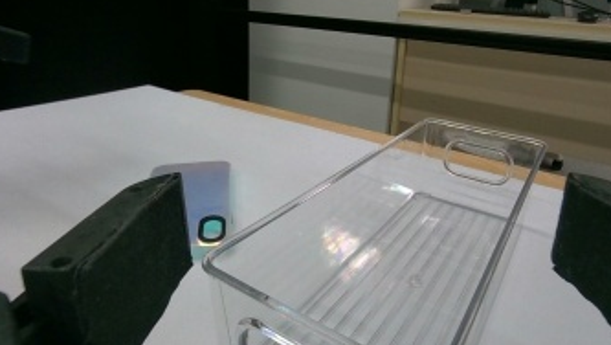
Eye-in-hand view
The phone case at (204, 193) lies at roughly 345 mm from the camera.
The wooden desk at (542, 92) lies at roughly 1248 mm from the camera.
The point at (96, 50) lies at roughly 1417 mm from the camera.
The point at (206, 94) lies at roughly 777 mm from the camera.
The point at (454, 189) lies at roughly 337 mm from the camera.
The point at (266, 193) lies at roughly 365 mm from the camera.
